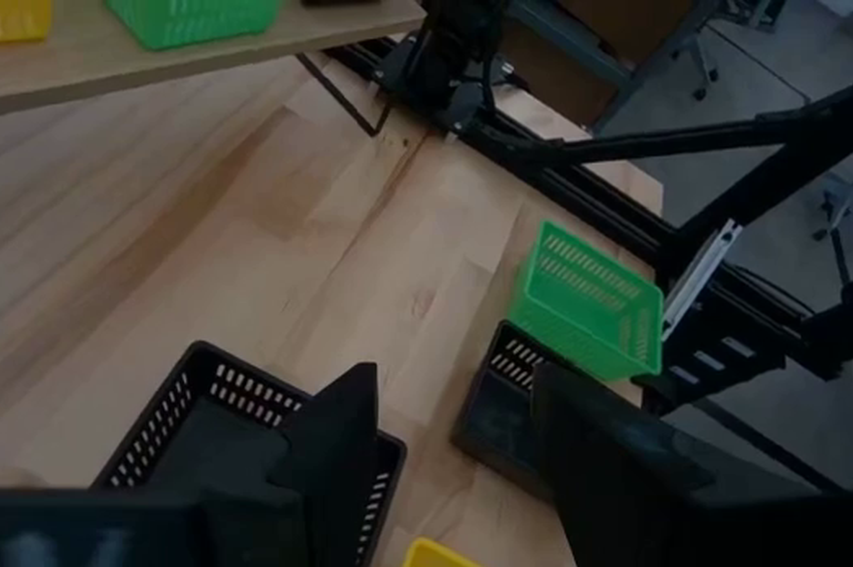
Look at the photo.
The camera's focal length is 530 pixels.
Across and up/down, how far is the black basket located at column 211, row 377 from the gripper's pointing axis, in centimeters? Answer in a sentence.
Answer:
The sideways and vertical offset from the gripper's axis to the black basket located at column 211, row 377 is 14.4 centimeters left and 11.2 centimeters down.
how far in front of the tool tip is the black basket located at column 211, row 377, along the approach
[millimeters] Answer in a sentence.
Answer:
Along the tool axis, the black basket located at column 211, row 377 sits beyond the tool tip by 212 millimeters.
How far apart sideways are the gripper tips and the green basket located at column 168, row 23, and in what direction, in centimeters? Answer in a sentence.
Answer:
To be in line with the green basket located at column 168, row 23, the fingertips should slide 14.9 centimeters left.
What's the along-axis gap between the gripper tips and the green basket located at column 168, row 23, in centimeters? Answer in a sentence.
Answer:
The approach-axis offset between the TCP and the green basket located at column 168, row 23 is 23.4 centimeters.
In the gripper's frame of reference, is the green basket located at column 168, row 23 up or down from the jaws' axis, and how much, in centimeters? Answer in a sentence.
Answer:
The up/down offset of the green basket located at column 168, row 23 from the tool axis, in the gripper's frame, is 10.1 centimeters up.
